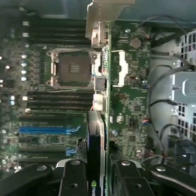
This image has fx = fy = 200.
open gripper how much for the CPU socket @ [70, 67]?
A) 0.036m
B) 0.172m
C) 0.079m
C
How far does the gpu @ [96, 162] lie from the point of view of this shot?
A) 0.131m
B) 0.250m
A
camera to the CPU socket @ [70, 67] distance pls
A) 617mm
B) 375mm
B
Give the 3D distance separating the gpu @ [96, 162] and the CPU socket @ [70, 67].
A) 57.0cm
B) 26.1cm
B
